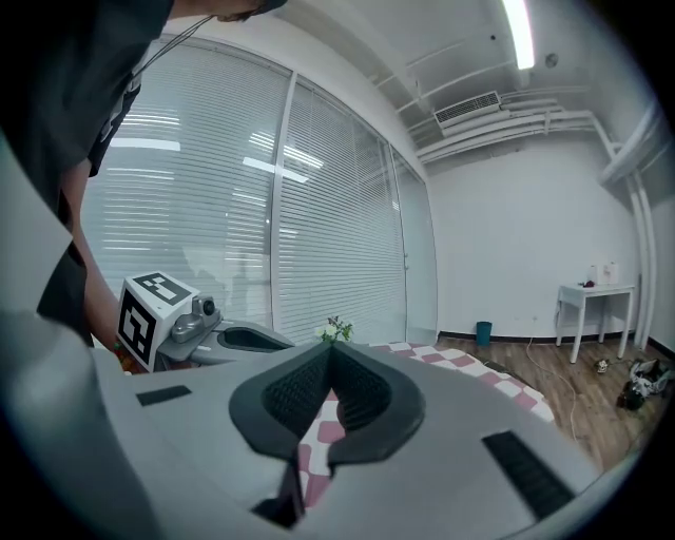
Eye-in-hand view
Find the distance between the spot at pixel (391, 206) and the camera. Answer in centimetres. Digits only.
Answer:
122.6
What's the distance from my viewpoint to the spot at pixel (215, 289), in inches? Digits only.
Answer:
17.5
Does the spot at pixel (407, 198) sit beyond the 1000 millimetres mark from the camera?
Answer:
Yes.
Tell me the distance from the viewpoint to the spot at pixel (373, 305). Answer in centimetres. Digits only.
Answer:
96.3
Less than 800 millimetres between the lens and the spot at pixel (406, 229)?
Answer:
No.
